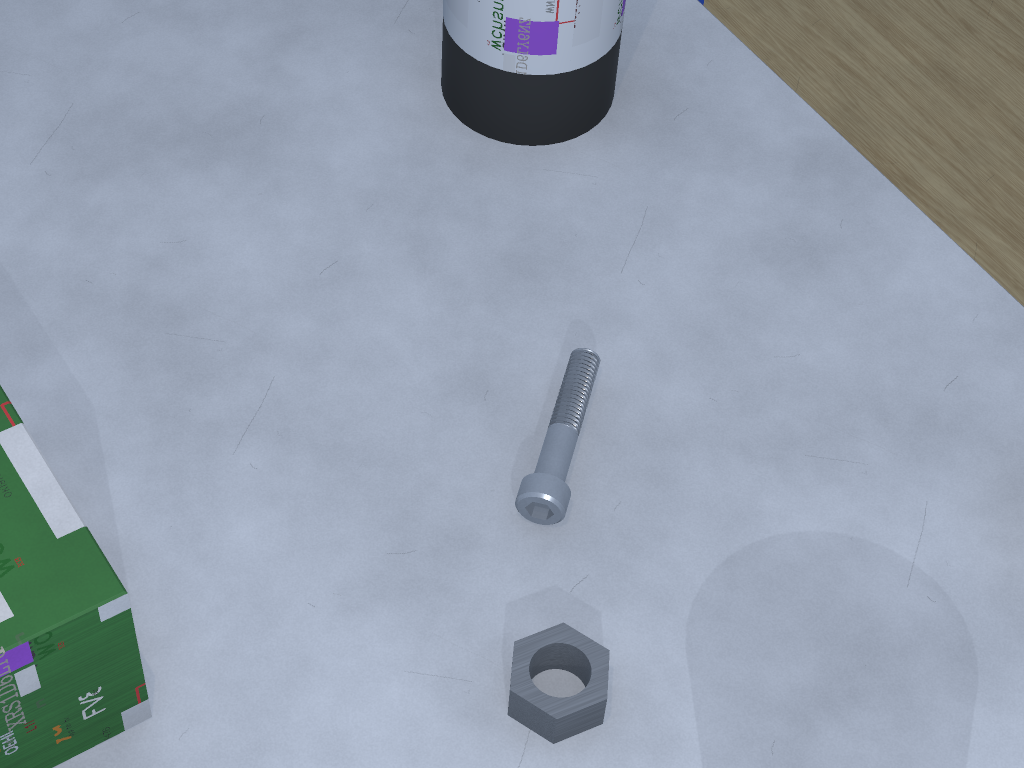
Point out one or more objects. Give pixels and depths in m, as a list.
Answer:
- nut (566, 657): 0.645 m

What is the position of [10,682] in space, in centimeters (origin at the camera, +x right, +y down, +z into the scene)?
(-15.0, 8.9, 57.1)

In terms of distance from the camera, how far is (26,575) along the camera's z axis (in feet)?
1.885

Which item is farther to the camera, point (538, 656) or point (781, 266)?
point (781, 266)

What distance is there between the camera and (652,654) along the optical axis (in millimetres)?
657

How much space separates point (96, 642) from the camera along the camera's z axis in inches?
22.92

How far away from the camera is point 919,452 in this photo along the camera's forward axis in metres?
0.718

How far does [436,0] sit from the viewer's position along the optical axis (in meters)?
0.869

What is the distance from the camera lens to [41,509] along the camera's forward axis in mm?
590

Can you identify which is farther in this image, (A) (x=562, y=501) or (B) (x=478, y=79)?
(B) (x=478, y=79)

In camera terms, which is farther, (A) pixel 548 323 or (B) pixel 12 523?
(A) pixel 548 323

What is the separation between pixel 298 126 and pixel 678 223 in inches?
6.58

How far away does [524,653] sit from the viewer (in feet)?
2.084

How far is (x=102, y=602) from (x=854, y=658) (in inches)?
10.19

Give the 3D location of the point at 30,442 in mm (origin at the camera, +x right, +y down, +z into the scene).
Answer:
(-153, 19, 606)

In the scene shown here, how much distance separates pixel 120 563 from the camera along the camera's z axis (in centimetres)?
67.0

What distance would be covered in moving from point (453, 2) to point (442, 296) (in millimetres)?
123

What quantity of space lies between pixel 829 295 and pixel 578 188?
0.375 feet
